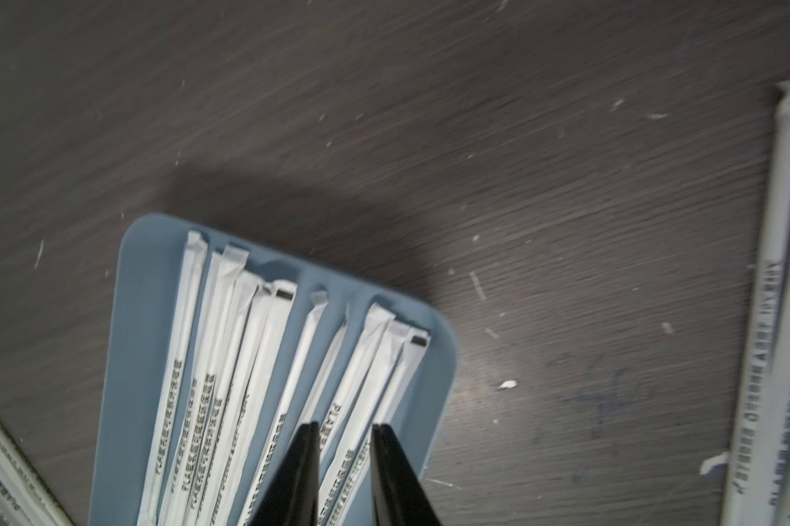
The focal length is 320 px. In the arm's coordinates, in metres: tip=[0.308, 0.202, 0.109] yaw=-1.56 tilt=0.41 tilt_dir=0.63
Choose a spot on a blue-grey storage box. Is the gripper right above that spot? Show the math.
Blue-grey storage box: at (152, 246)
Where the gripper would land: (394, 330)
Error right in the picture ≈ -0.136 m
Error up in the picture ≈ 0.044 m
Picture right, in the arm's axes = (cos(yaw), sin(yaw)) = (cos(-1.56), sin(-1.56)) = (0.011, -1.000)
Picture up, in the arm's axes = (-sin(yaw), cos(yaw)) = (1.000, 0.011)
Move = error right * picture right + error up * picture up = -0.136 * (0.011, -1.000) + 0.044 * (1.000, 0.011) = (0.043, 0.136) m
New position = tip + move = (0.308, 0.202) + (0.043, 0.136) = (0.351, 0.338) m
Distance to move = sqrt(0.043^2 + 0.136^2) = 0.143 m
Lined up (within 0.02 m)? 0.143 >= 0.02, so no
